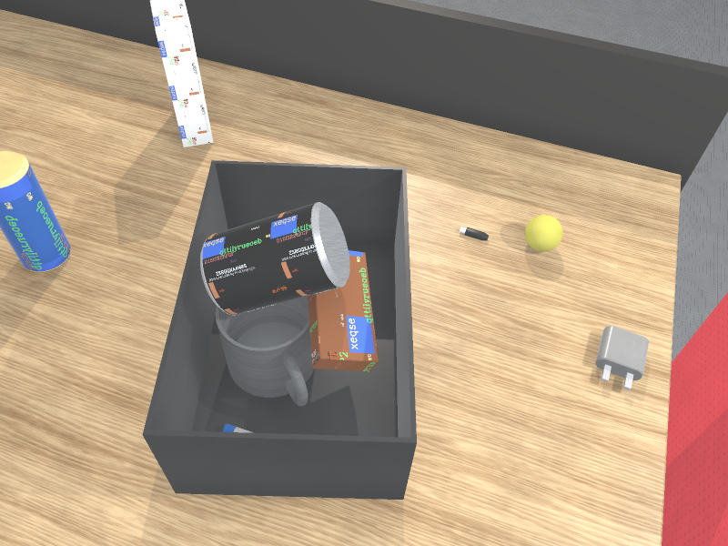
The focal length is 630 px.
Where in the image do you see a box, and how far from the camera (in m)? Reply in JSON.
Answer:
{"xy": [182, 70], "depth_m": 0.754}

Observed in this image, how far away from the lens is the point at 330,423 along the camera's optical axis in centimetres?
59.4

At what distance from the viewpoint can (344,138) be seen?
33.90 inches

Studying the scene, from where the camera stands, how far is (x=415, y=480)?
566 mm

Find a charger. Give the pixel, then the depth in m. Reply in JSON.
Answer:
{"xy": [621, 355], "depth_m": 0.632}

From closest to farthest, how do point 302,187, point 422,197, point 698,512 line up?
point 302,187, point 422,197, point 698,512

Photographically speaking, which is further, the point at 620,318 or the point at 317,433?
the point at 620,318

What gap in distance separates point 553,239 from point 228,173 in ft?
1.20

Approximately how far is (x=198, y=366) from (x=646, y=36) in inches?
93.92

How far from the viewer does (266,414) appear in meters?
0.60

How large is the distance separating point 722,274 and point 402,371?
4.694ft

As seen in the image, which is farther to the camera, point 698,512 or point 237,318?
point 698,512

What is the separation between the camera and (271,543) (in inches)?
20.78

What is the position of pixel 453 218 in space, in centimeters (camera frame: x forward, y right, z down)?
(77.2, 11.0, -6.6)

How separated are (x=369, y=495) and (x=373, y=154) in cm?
46.0

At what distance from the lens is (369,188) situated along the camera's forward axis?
2.193 feet

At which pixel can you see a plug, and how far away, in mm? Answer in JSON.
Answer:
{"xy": [474, 233], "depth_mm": 747}

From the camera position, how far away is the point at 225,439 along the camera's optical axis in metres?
0.46

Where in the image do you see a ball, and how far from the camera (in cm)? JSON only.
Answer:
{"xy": [543, 233], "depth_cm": 71.2}

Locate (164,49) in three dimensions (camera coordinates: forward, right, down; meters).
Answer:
(0.727, -0.231, -0.258)

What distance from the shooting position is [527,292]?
2.310ft
